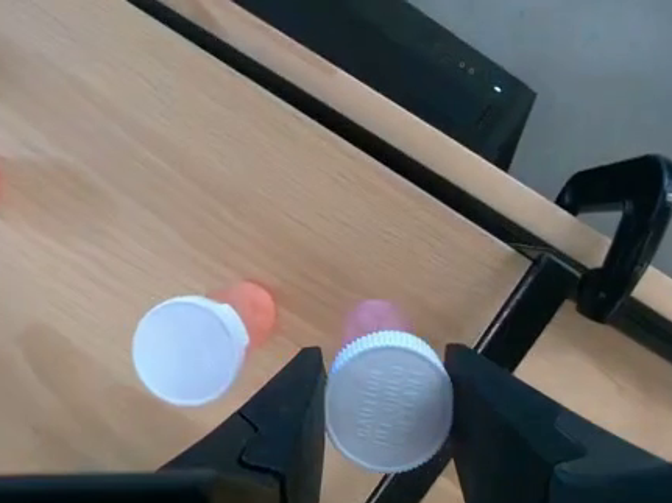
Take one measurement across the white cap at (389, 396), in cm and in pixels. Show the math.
Actual span ~ 2.7 cm
Opposite edges: (389, 332), (389, 472)
Apparent span = 472 - 332 = 140 px
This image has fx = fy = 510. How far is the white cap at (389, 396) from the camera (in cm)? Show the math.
Depth = focal length * actual span / apparent span = 510 * 2.7 / 140 = 9.8 cm
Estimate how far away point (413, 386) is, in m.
0.10
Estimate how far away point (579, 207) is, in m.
0.38
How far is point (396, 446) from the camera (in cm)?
9.8
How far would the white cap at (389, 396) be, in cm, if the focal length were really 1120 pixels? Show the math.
Depth = focal length * actual span / apparent span = 1120 * 2.7 / 140 = 21.6 cm
